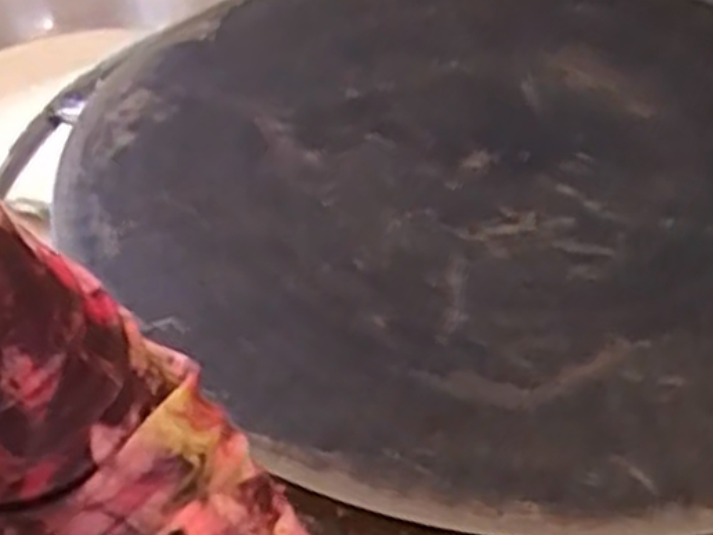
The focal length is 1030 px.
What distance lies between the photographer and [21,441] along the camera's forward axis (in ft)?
0.938

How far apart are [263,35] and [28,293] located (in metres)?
0.532

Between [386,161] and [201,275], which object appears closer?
[201,275]

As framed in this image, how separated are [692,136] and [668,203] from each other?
0.083 metres

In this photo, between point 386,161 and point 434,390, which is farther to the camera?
point 386,161

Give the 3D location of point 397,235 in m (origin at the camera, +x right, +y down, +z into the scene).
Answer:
(0.024, -0.018, 0.613)

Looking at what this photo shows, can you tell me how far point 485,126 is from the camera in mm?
690

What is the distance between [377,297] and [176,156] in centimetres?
20.3

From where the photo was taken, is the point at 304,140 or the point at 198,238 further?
the point at 304,140

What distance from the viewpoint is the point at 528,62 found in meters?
0.765

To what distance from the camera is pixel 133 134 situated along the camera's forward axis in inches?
27.93

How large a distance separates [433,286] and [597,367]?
103mm

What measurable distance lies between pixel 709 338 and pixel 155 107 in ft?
1.324

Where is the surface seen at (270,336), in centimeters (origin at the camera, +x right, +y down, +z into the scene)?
(-4.7, 3.8, 56.2)

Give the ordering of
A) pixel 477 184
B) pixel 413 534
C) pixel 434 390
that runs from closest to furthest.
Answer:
pixel 413 534 → pixel 434 390 → pixel 477 184

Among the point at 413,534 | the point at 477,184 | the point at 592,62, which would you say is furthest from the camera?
the point at 592,62

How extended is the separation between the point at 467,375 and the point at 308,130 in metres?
0.238

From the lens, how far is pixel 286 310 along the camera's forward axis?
57.4cm

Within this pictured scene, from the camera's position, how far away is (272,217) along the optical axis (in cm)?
62.8

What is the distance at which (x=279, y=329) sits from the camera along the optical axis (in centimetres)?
56.4

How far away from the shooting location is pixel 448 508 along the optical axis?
468 mm

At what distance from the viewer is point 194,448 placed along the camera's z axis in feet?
1.006

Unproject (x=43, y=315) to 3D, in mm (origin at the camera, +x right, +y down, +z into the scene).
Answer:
(-87, 14, 288)
